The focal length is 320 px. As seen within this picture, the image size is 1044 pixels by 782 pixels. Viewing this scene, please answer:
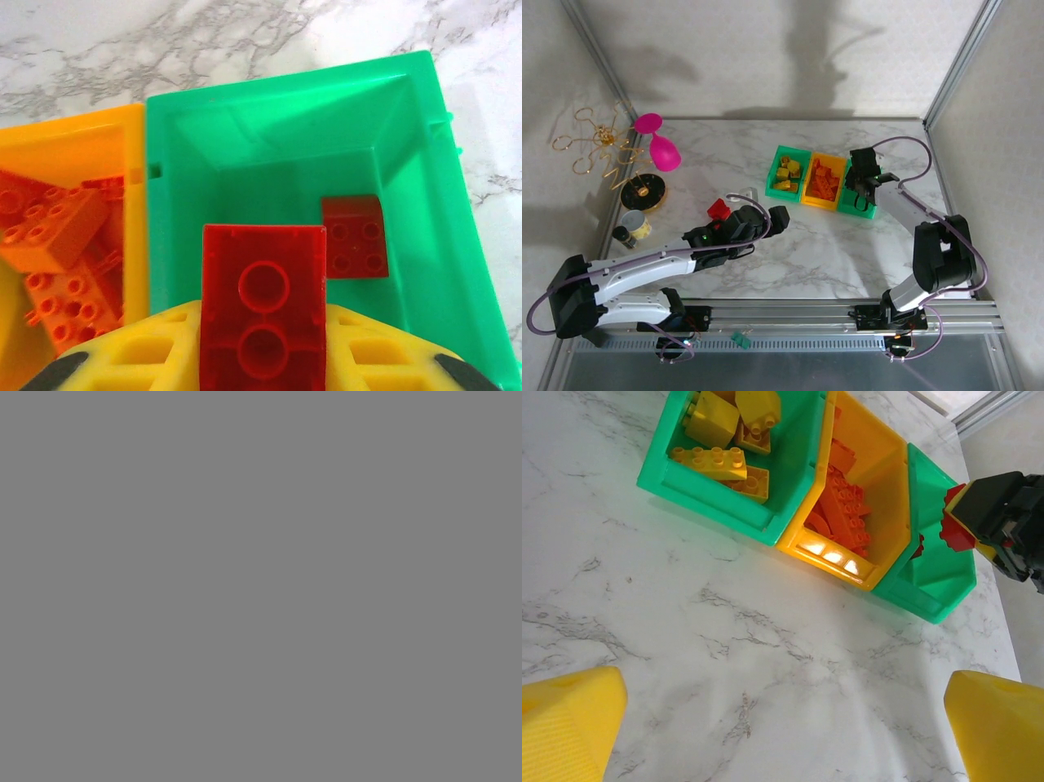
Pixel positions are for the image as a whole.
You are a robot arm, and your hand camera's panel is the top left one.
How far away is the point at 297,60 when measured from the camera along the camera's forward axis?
0.222 metres

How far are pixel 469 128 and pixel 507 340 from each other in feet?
0.450

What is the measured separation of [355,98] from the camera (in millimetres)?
137

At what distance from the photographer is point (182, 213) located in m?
0.138

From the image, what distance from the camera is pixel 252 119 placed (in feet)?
0.486

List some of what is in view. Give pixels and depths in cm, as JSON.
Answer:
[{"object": "red lego", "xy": [263, 300], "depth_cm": 7.0}]

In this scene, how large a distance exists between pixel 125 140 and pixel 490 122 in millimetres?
206

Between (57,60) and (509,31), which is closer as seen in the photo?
(509,31)

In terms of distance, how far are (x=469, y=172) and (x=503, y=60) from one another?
0.254 ft

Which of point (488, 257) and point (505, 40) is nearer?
point (488, 257)

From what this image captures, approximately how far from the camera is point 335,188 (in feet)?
0.640

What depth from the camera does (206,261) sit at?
0.071m

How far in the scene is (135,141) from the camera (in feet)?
0.452

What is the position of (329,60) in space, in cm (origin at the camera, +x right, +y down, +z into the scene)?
(4.7, -9.4, 21.8)

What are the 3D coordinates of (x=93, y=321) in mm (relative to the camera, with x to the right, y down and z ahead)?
(-85, 63, 163)

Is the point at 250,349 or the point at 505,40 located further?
the point at 505,40

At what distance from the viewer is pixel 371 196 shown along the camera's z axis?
18.3 cm

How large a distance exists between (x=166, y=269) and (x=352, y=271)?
0.095m
